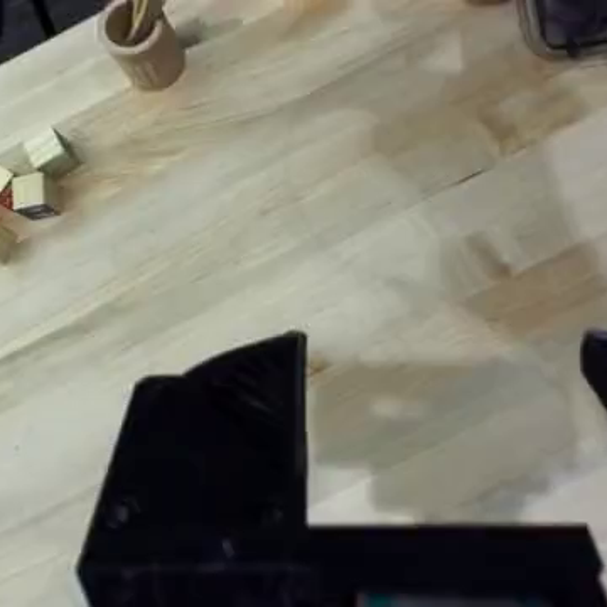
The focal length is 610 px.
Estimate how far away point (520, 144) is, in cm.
51.7
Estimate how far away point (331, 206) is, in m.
0.528
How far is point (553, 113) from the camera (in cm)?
51.8
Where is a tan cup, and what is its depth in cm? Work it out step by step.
Pixel: (149, 46)
Endpoints: (112, 57), (172, 30)
Size in the image = √((172 - 112)² + (57 - 30)²) = 66 px
Actual size ≈ 5.6 cm
Depth = focal length × actual size / size in the image = 610 × 5.6 / 66 = 51.8 cm
